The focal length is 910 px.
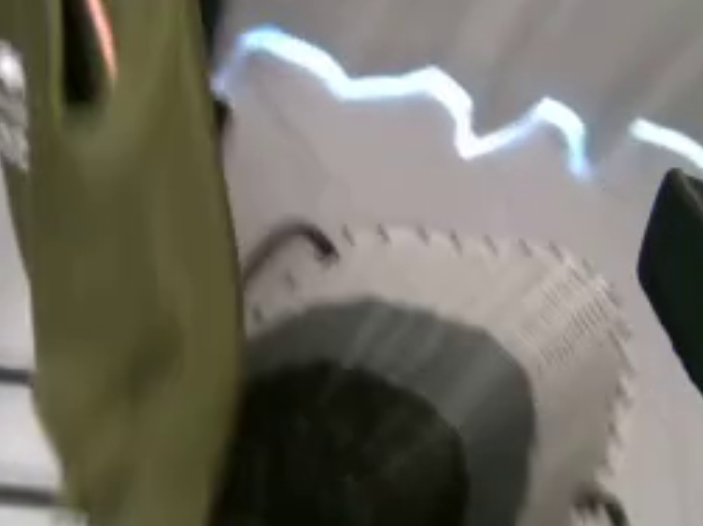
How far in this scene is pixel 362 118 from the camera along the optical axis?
1440mm

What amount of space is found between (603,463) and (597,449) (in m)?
0.026

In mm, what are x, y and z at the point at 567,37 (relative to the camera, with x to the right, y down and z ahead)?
(290, -310, 1271)

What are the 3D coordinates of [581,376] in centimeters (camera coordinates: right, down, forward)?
(21.2, 10.5, 89.0)

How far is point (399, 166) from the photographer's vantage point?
1.420m

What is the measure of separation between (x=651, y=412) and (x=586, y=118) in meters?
0.455

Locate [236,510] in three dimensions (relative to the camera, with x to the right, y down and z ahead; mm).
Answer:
(-139, 294, 1084)

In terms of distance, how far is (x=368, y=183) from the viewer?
139.0 centimetres

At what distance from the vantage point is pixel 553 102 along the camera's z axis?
1.432 m

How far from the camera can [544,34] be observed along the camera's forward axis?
4.177 ft

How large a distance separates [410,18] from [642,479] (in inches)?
28.24

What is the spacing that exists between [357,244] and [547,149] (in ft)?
2.647

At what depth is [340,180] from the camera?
4.519ft

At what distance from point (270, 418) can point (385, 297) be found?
278 mm

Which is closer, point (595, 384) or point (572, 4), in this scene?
point (595, 384)

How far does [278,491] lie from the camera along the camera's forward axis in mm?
1111

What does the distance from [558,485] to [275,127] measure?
2.444 feet

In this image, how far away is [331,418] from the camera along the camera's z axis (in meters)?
1.141

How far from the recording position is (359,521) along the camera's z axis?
43.80 inches
